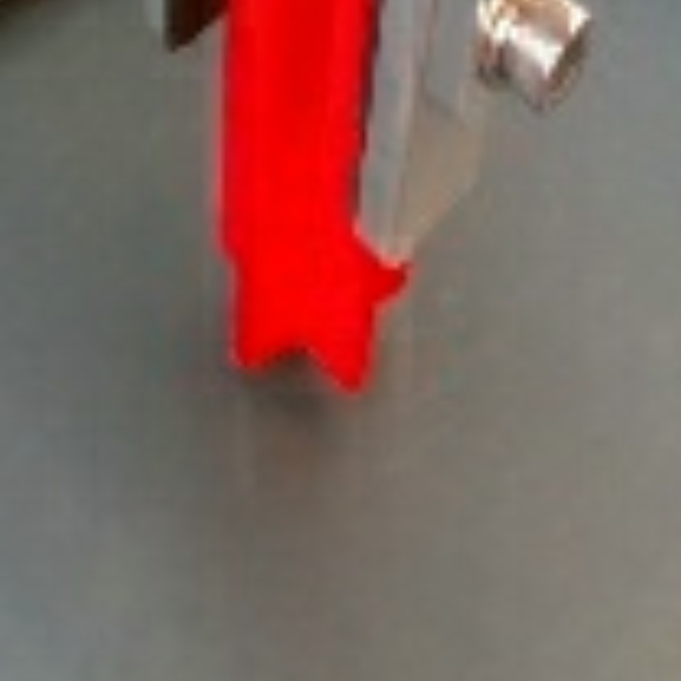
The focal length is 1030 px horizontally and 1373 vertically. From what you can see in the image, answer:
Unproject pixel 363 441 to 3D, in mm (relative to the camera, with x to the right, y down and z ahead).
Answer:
(4, 14, 186)

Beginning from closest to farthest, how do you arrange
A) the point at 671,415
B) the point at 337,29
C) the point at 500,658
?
1. the point at 337,29
2. the point at 500,658
3. the point at 671,415

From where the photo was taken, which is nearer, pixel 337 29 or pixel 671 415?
pixel 337 29

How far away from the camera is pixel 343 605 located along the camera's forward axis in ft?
0.563

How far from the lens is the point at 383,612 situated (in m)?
0.172

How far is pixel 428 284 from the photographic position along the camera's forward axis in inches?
8.01

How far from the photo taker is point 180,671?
0.534 feet

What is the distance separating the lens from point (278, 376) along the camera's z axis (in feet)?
0.622

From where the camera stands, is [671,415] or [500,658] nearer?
[500,658]

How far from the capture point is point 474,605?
17.5cm

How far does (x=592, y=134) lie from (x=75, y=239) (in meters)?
0.112

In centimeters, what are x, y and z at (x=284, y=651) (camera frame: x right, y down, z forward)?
(-0.9, 3.8, 16.7)

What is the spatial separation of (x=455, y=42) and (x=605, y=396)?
9.0 cm

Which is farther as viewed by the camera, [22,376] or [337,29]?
[22,376]

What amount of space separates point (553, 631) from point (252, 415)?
0.058 meters

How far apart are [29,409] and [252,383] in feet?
0.132

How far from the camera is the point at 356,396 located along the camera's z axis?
0.190 meters

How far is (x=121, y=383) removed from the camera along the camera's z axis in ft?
0.605

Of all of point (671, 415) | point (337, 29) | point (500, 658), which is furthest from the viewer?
point (671, 415)

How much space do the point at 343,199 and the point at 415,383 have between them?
0.137 feet

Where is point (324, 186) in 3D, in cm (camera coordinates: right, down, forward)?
(-0.3, -1.8, 16.3)

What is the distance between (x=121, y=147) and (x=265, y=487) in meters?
0.066

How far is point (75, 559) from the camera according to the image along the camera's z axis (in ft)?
0.552
